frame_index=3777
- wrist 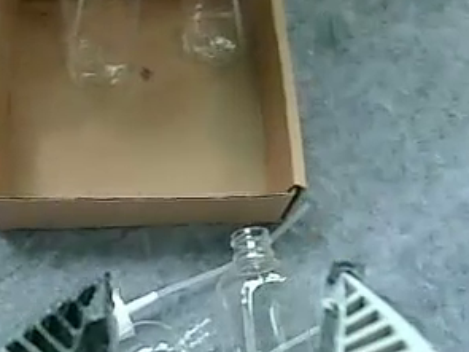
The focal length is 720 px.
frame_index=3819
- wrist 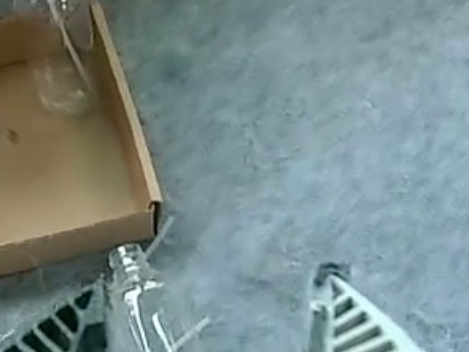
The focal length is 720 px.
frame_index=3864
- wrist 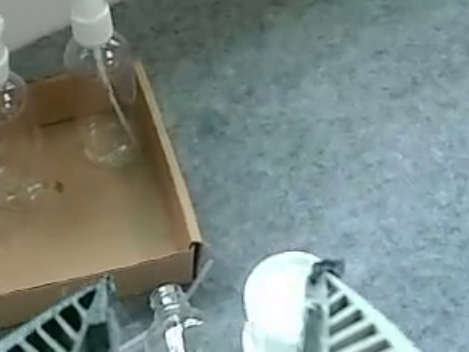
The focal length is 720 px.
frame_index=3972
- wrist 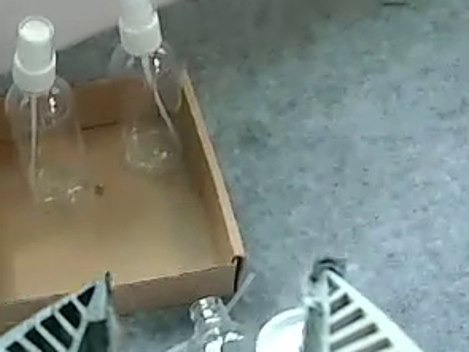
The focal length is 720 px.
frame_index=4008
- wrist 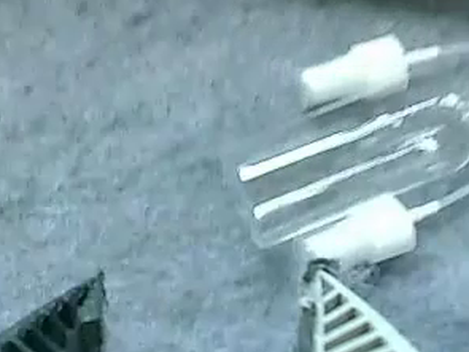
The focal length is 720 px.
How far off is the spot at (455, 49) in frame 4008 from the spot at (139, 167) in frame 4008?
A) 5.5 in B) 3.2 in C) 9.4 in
A)
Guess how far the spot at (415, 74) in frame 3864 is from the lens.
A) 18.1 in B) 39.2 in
A)
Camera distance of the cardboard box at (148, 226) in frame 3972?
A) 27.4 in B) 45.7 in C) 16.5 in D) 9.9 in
C)
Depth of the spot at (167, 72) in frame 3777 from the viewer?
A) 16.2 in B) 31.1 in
A)
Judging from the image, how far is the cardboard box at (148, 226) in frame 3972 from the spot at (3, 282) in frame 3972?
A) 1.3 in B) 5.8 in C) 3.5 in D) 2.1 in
C)
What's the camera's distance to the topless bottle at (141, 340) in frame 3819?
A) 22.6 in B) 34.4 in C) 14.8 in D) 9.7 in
C)
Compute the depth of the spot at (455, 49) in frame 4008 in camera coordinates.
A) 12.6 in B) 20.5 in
A)
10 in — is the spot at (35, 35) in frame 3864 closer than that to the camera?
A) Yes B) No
B)
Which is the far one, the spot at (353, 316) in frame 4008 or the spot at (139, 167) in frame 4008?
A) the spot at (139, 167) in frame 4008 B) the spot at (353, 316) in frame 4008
A)
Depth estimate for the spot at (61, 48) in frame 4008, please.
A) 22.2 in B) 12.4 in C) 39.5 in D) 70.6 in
B)
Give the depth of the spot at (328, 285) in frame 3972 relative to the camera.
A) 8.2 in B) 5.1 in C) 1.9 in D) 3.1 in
B)
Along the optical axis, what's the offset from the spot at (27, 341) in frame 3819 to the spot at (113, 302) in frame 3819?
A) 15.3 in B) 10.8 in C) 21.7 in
B)
